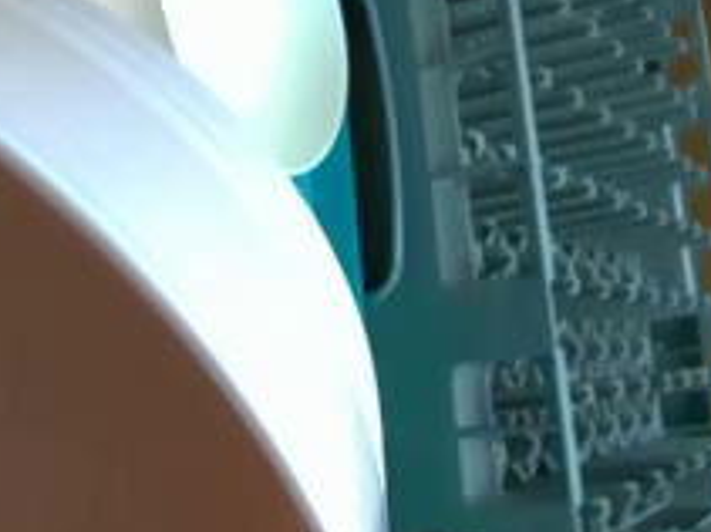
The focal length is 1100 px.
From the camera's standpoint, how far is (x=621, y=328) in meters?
0.86

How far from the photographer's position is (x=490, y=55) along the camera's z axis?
0.50 meters

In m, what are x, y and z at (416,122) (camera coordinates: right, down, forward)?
(0.028, -0.067, 0.507)

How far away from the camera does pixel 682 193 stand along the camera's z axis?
90.0 cm

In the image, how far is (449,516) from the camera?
1.577 feet

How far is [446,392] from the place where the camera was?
48.7 cm

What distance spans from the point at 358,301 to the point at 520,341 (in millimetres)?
77

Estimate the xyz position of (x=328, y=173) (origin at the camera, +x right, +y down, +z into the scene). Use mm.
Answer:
(-12, -43, 507)

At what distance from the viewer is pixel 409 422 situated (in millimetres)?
493

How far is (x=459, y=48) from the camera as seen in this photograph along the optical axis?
50.4 cm

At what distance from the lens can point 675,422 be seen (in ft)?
2.98

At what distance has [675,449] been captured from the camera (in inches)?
33.46

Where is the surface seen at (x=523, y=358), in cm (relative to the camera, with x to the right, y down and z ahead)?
(7.3, 3.9, 47.5)
